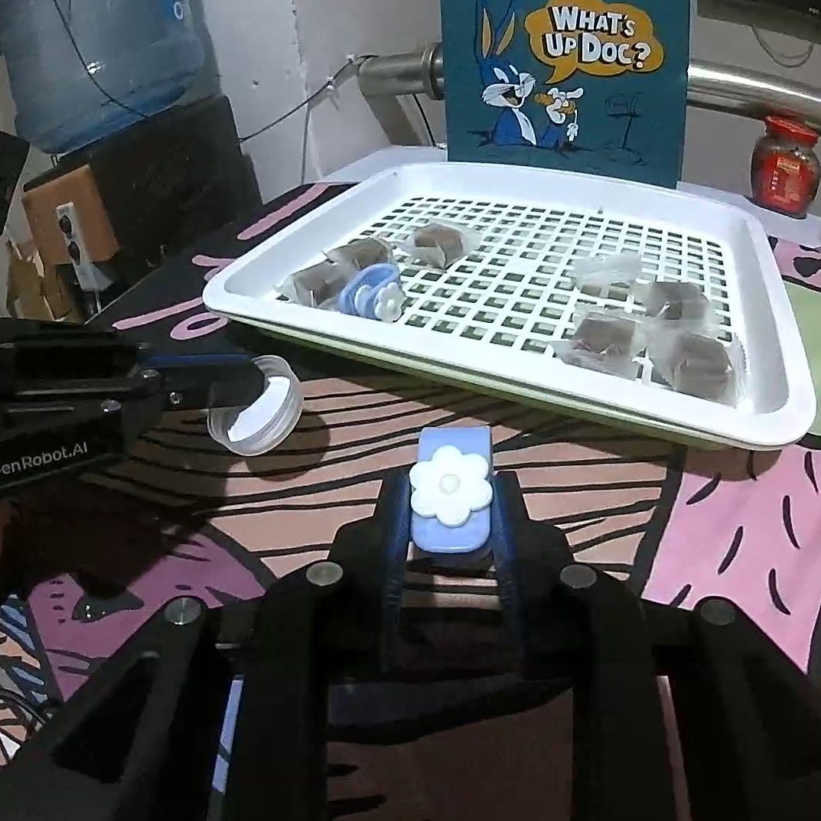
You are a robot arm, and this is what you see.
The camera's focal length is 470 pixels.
<question>Which object would measure longer with a ruler, the white flower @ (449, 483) or the red-lidded jar?
[A] the red-lidded jar
[B] the white flower</question>
<answer>A</answer>
<question>Horizontally, relative to the red-lidded jar, is the white grid tray @ (479, 324) left or right in the picture?
[A] left
[B] right</question>
<answer>A</answer>
<question>Down or up in the picture: which way must the white flower go to end up at the white grid tray @ (479, 324)?
[A] up
[B] down</question>
<answer>A</answer>
<question>To get the red-lidded jar to the white flower, which way does it have to go in the frame: down or up?
[A] down
[B] up</question>
<answer>A</answer>
<question>Is the red-lidded jar sitting left or right of the white flower in the photo?
[A] right
[B] left</question>
<answer>A</answer>
<question>How does the white grid tray @ (479, 324) compare with the white flower in distance from the camera? Choose closer or farther.
[A] farther
[B] closer</question>
<answer>A</answer>
